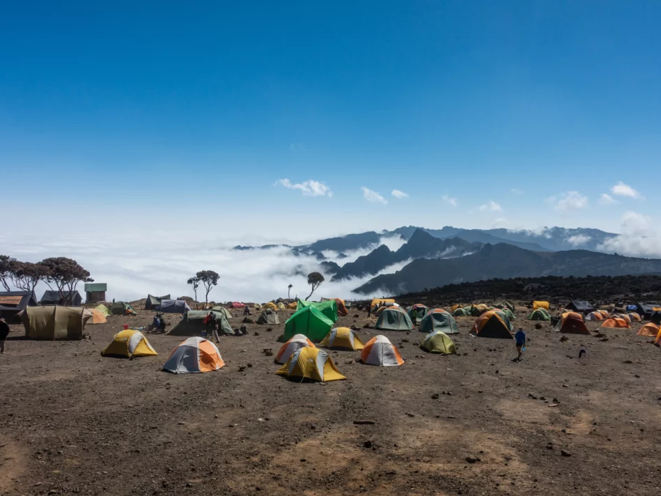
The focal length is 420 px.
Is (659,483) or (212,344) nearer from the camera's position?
(659,483)

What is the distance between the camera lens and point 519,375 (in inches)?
674

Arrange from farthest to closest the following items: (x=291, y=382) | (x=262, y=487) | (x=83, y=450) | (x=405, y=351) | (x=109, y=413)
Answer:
(x=405, y=351) → (x=291, y=382) → (x=109, y=413) → (x=83, y=450) → (x=262, y=487)

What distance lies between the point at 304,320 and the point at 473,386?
10970 mm

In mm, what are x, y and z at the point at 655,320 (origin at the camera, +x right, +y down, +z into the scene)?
(29368, 6607, 37345)

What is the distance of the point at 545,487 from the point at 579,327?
996 inches

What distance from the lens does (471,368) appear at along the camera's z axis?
1806 centimetres

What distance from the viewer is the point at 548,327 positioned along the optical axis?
3356 cm

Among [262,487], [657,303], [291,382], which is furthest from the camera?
[657,303]

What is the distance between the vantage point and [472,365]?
1875 centimetres

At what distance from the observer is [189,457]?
9246mm

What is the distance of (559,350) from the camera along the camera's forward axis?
22901 millimetres

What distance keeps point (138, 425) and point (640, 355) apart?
2347 centimetres

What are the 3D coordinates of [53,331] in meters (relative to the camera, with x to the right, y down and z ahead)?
(-14.60, 4.42, 22.94)

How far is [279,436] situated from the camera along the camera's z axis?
10474 mm

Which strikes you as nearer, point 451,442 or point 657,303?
point 451,442

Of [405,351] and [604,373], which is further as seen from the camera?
[405,351]

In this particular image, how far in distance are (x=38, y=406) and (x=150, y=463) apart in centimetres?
558

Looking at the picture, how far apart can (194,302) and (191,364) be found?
47.4 metres

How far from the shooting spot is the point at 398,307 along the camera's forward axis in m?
33.7

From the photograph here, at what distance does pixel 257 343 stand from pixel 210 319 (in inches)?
121

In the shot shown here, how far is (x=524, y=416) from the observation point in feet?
39.6

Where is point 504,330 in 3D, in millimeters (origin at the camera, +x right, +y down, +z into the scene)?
(11313, 5382, 27182)
